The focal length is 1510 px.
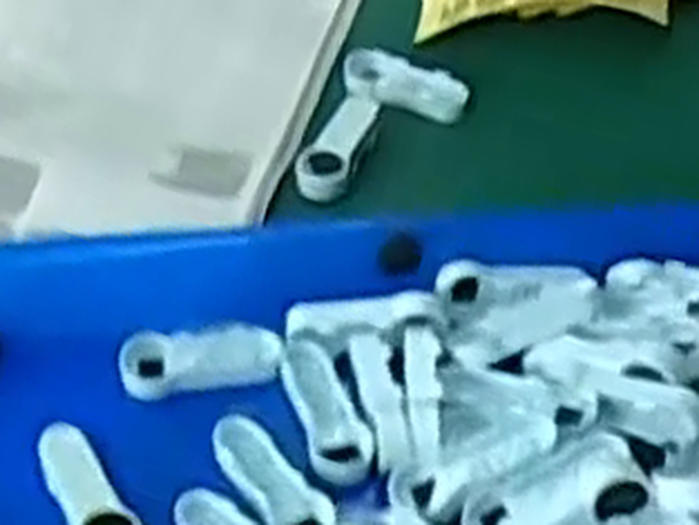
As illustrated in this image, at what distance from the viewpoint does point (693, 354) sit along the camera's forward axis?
0.467m

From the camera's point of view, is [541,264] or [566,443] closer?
[566,443]

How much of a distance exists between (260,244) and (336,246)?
0.025m

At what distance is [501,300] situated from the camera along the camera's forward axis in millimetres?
494

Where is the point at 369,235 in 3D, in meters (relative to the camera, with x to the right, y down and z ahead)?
(0.006, -0.009, 0.494)

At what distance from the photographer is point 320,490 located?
1.482 ft

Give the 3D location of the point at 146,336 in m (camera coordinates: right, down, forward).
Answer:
(-0.065, 0.024, 0.484)

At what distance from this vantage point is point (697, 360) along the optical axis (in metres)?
0.467

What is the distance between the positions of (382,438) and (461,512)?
32 mm

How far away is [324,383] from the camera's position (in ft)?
1.563

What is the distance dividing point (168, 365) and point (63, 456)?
4.9 cm

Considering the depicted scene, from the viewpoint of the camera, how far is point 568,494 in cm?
43.1

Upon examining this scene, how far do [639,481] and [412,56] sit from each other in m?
0.229

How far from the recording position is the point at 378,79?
591 mm

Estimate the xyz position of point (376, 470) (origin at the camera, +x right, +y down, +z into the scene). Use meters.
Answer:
(0.008, 0.062, 0.460)

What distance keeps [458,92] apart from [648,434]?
6.94 inches

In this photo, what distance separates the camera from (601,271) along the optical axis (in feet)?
1.641

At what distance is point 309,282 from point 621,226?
0.337 feet

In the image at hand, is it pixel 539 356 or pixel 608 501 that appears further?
pixel 539 356

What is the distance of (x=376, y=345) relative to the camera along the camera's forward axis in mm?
480
